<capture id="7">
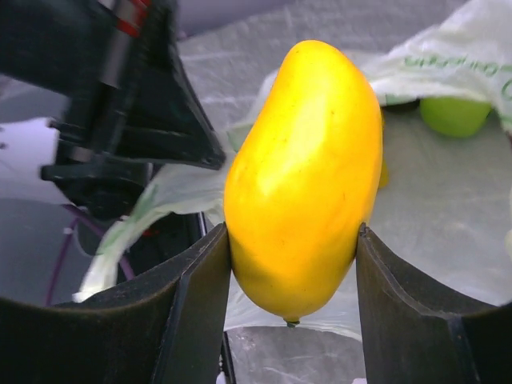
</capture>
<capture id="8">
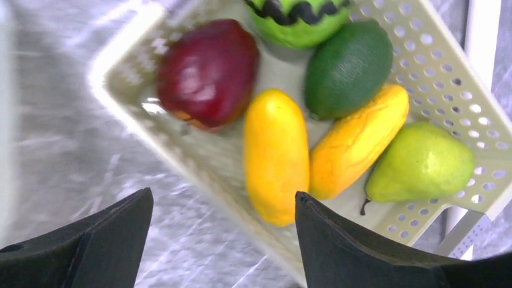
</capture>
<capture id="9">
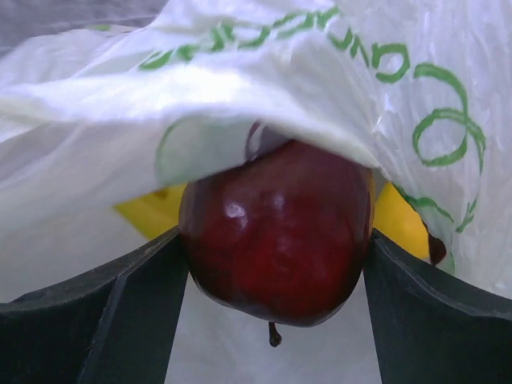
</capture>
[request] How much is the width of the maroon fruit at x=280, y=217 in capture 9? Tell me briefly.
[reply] Approximately 6.7 cm.
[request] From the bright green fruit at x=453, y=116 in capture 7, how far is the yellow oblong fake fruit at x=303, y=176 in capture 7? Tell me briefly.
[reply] Looks like 27.9 cm.
